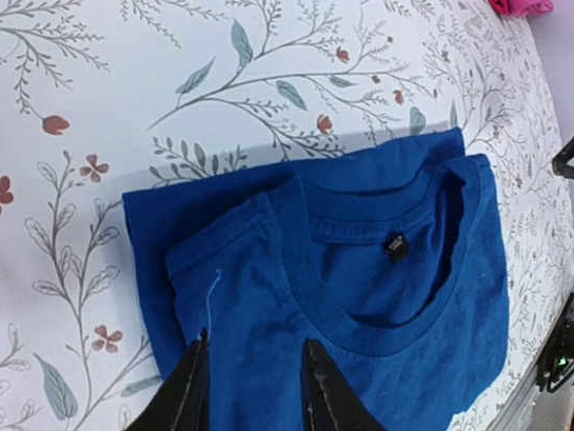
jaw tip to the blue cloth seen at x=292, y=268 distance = 0.06 m.
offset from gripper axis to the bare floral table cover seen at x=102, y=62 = Left 0.07 m; up 0.07 m.
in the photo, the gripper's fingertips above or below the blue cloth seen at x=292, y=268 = Below.
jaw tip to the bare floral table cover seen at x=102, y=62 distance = 0.14 m.
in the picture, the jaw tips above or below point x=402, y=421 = Above.
